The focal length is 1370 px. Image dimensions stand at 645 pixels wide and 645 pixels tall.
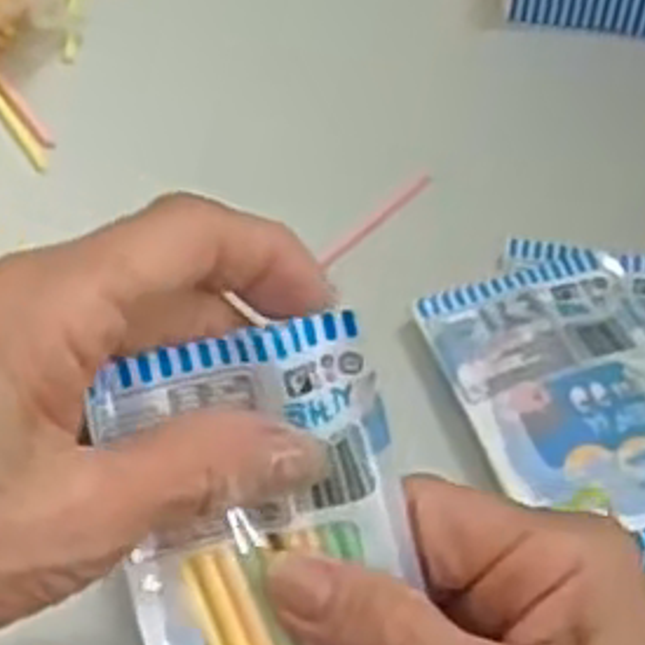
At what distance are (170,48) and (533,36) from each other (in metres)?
0.14

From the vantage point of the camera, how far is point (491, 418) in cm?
42.4

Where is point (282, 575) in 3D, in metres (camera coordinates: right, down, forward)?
(-0.008, 0.054, 0.290)

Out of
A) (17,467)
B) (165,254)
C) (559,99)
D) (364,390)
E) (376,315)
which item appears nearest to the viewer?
(17,467)

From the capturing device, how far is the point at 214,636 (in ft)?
0.96

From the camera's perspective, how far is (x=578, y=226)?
49.2 centimetres

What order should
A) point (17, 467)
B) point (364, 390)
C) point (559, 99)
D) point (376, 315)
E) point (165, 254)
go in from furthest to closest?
point (559, 99) > point (376, 315) > point (364, 390) > point (165, 254) > point (17, 467)

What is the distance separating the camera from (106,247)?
26.3 cm

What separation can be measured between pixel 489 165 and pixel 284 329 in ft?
0.78

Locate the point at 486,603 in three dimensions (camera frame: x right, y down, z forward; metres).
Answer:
(0.035, 0.061, 0.295)

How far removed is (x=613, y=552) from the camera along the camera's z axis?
0.940ft

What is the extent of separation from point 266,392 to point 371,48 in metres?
0.28

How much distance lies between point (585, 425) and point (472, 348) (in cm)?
4.5

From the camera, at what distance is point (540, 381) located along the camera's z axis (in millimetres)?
434

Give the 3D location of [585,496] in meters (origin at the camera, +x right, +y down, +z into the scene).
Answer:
(0.078, 0.052, 0.409)

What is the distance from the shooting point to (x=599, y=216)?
0.50m

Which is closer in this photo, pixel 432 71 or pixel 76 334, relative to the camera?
pixel 76 334

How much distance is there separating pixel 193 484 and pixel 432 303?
0.659ft

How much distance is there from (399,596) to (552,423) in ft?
0.50

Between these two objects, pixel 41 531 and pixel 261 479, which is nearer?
pixel 41 531

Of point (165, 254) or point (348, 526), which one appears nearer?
point (165, 254)

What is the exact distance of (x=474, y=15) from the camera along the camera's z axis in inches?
21.75

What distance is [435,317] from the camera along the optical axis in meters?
0.45
